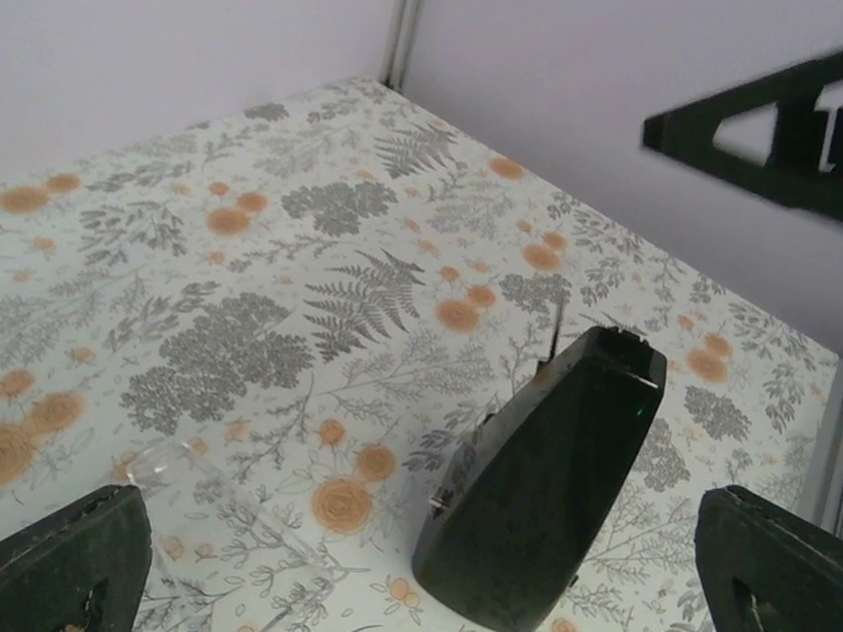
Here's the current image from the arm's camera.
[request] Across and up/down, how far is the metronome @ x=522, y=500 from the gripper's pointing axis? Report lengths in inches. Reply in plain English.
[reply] The alignment correction needed for the metronome @ x=522, y=500 in gripper coordinates is 2.1 in right and 5.8 in down.
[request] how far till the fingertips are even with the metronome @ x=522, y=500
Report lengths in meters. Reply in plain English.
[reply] The remaining forward travel before the fingers are even with the metronome @ x=522, y=500 is 0.161 m.
